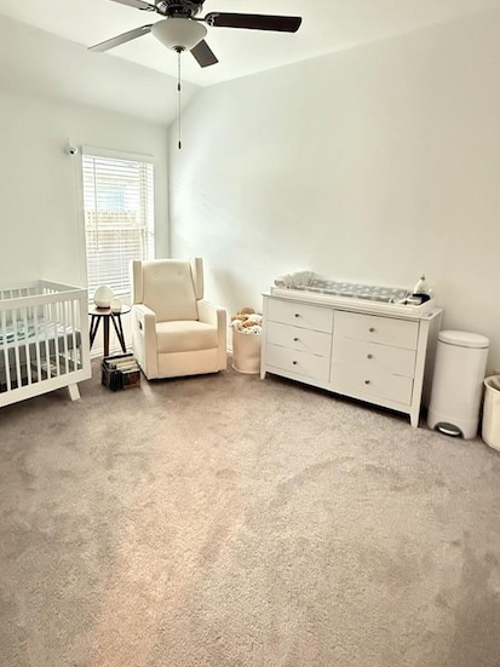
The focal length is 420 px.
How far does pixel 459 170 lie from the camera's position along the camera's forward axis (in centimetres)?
295

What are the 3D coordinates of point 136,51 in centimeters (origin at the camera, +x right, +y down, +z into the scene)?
(-91, -224, 306)

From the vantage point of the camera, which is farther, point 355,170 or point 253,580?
point 355,170

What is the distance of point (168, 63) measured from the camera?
11.0 feet

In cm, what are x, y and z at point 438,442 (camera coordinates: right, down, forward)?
(115, 66, 286)

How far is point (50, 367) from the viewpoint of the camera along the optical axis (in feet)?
9.67

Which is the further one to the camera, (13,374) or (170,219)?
(170,219)

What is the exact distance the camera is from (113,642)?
145 centimetres

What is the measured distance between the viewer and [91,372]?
3449 millimetres

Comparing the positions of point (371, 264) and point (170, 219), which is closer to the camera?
point (371, 264)

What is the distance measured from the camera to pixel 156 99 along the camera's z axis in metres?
3.92

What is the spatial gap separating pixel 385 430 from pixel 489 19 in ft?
8.82

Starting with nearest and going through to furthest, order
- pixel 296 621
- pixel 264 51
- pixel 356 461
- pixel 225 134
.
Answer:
pixel 296 621
pixel 356 461
pixel 264 51
pixel 225 134

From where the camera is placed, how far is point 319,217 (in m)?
3.64

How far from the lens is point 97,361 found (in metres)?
3.94

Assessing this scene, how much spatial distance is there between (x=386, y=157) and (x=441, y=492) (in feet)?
7.53

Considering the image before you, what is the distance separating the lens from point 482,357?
2.81 meters

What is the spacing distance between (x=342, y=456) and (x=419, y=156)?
2150mm

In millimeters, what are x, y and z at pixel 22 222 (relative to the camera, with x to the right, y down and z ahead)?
(-1968, -966, 3354)

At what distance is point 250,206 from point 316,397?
6.24 feet

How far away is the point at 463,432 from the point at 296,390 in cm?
116

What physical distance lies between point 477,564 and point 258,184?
319 centimetres

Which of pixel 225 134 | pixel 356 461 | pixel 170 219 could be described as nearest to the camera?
pixel 356 461
